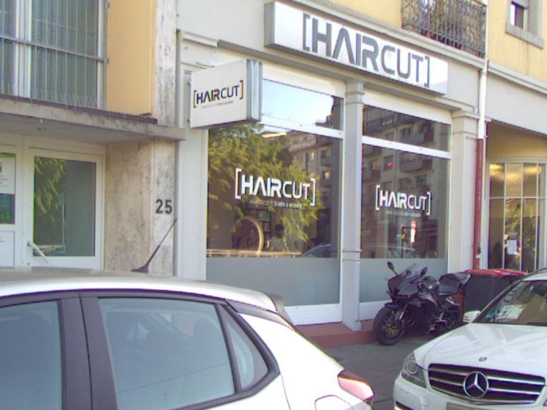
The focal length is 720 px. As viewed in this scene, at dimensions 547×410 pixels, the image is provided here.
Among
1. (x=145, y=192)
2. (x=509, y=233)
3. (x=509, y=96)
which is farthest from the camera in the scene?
(x=509, y=233)

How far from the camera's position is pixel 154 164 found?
7.65 meters

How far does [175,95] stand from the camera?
7863mm

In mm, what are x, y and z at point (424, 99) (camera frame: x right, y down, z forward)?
(2357, -1605, 11959)

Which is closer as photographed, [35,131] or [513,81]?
[35,131]

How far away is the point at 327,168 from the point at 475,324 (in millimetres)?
4433

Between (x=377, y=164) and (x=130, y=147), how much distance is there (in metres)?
8.58

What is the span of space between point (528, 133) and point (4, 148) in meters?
12.1

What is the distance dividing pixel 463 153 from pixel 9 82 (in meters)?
7.90

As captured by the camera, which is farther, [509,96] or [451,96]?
[509,96]

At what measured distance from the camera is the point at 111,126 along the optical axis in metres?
7.24

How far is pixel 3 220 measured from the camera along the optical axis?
7.21 meters

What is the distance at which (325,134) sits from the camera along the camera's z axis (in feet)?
33.3

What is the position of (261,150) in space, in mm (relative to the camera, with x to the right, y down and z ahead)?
(-321, -1189, 16409)

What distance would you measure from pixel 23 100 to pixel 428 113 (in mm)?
7457

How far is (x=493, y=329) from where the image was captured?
5918 mm

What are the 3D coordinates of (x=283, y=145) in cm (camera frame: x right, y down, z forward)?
(18, -127, 1633)

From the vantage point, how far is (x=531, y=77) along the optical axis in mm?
14072

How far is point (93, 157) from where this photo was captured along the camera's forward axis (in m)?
8.10

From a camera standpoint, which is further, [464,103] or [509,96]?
[509,96]

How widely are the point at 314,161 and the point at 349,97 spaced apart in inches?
39.0

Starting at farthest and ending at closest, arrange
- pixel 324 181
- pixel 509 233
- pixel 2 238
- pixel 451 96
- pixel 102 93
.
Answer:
pixel 509 233 > pixel 451 96 > pixel 324 181 > pixel 102 93 > pixel 2 238

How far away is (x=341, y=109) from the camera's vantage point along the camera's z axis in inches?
416
